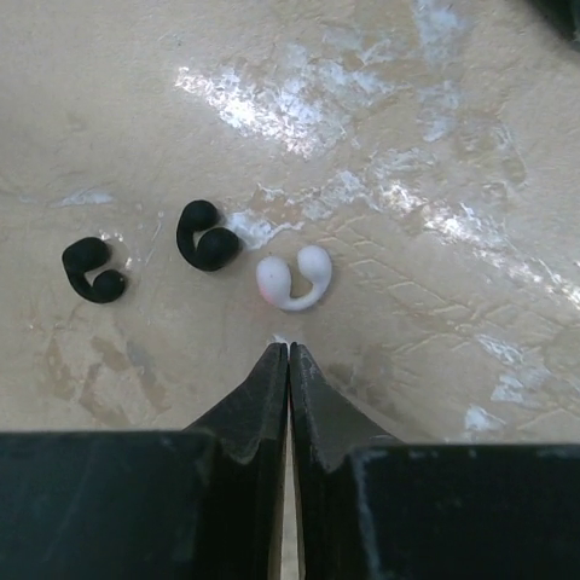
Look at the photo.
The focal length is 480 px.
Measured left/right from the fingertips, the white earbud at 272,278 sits 0.006 m left.
